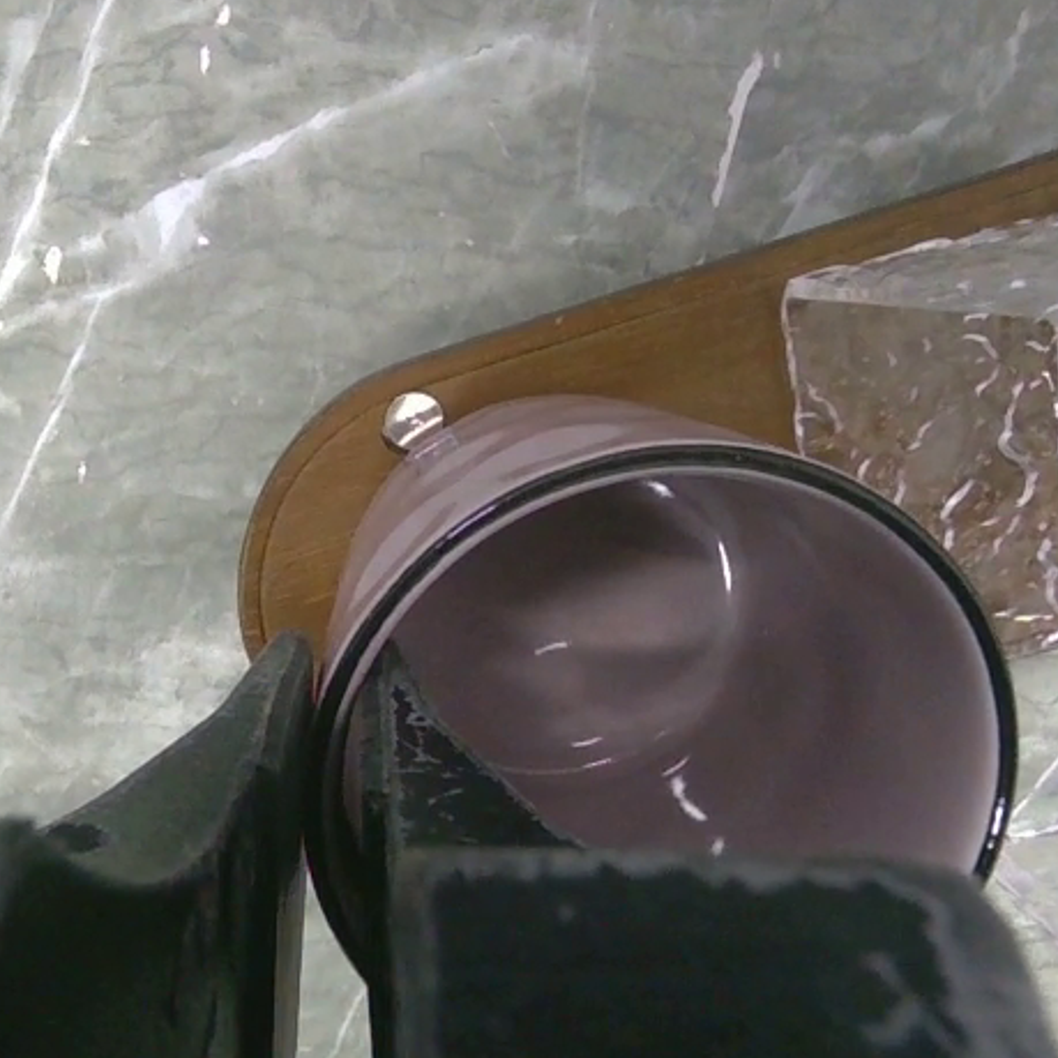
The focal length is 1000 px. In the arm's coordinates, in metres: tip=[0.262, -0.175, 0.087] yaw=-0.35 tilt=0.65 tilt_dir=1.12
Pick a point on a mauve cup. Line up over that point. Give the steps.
Mauve cup: at (690, 632)
Going straight down, the gripper lands at: (337, 563)
Gap right in the picture ~ 0.067 m
Gap up in the picture ~ -0.009 m
Picture right, in the arm's axes = (cos(yaw), sin(yaw)) = (cos(-0.35), sin(-0.35)) = (0.939, -0.343)
Picture up, in the arm's axes = (-sin(yaw), cos(yaw)) = (0.343, 0.939)
Move = gap right * picture right + gap up * picture up = 0.067 * (0.939, -0.343) + (-0.009) * (0.343, 0.939) = (0.060, -0.031) m
New position = tip + move = (0.262, -0.175) + (0.060, -0.031) = (0.322, -0.206) m
Length of the move = sqrt(0.060**2 + (-0.031)**2) = 0.068 m
Lined up to begin with (within 0.02 m)? 0.068 >= 0.02, so no
